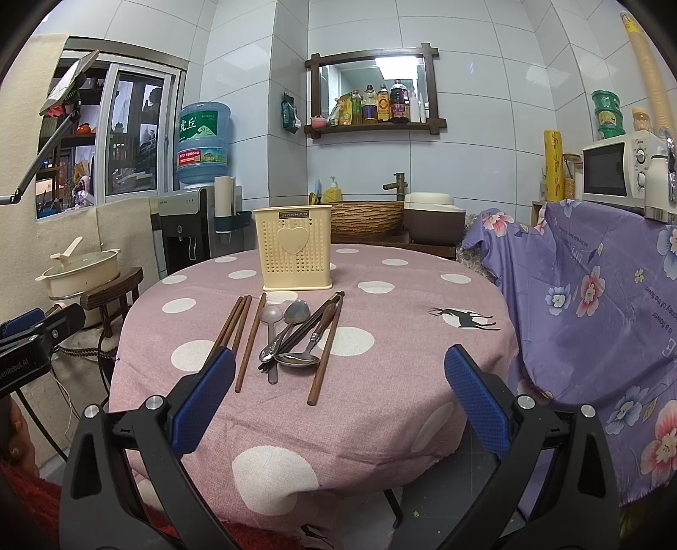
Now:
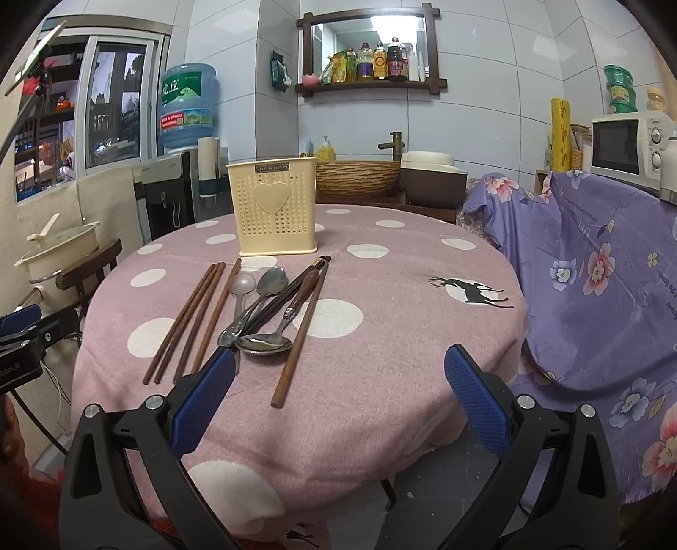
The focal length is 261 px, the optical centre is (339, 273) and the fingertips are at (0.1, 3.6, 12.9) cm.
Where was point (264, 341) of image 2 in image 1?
[296, 358]
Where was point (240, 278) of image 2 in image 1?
[269, 309]
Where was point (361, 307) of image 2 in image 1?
[373, 333]
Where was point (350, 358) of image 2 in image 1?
[365, 370]
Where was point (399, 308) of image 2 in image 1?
[403, 333]
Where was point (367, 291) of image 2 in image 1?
[376, 321]
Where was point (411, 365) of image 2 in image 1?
[413, 375]
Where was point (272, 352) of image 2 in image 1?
[303, 365]
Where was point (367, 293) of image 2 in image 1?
[376, 323]
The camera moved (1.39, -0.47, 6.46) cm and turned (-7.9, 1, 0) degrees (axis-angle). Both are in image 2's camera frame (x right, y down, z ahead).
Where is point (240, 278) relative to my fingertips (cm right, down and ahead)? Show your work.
Same point in image 1: (269, 309)
Lens distortion: too large to triangulate
Depth ≈ 31.0 cm
Right of the camera ≈ -12.3 cm
Down from the camera ≈ 0.6 cm
Offset = (right, down, depth) - fingertips = (-12.3, 0.6, 31.0) - (0.1, 3.6, 12.9) = (-12.4, -3.0, 18.1) cm
Between the fingers? no
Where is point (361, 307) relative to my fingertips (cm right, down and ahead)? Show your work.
Same point in image 1: (373, 333)
Lens distortion: too large to triangulate
Depth ≈ 27.5 cm
Right of the camera = (x - centre x) × depth / focal length = (361 - 339) × 27.5 / 261 = 2.3 cm
Down from the camera = (y - centre y) × depth / focal length = (307 - 273) × 27.5 / 261 = 3.6 cm
Offset = (right, down, depth) - fingertips = (2.3, 3.6, 27.5) - (0.1, 3.6, 12.9) = (2.2, 0.0, 14.6) cm
Between the fingers? no
